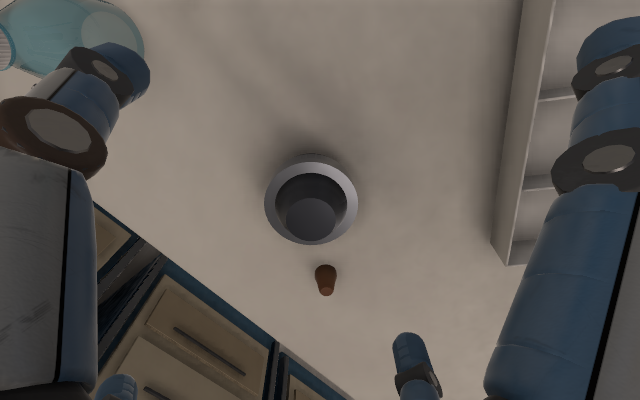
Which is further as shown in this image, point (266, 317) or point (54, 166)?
point (266, 317)

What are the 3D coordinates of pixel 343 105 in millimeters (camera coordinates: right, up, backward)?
(26, 105, -342)

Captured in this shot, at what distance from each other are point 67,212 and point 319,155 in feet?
0.96

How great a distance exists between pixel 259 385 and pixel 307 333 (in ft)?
4.10

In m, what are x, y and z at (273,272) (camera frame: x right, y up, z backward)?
(-0.067, -0.105, -0.446)

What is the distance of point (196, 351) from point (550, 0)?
1.55 m

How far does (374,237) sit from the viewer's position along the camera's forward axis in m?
0.42

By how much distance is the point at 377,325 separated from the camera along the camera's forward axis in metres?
0.50

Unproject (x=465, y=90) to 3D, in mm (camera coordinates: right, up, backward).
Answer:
(159, 119, -336)

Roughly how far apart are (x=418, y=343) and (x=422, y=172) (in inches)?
9.05

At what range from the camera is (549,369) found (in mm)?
48

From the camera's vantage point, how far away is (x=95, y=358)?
0.177 ft

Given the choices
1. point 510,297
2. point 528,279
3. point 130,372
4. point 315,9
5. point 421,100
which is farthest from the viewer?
point 130,372

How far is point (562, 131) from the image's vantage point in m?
0.34

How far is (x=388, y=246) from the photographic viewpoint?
42.9 cm

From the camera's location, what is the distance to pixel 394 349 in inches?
7.97

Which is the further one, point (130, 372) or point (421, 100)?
point (130, 372)

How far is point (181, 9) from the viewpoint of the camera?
298 millimetres

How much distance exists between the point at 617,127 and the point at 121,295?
1.76 meters

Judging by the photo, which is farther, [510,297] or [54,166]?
[510,297]

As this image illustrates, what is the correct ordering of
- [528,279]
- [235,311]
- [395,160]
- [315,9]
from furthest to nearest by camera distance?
[235,311] > [395,160] > [315,9] > [528,279]

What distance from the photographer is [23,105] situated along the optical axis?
0.07m

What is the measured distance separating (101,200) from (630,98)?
47.3cm
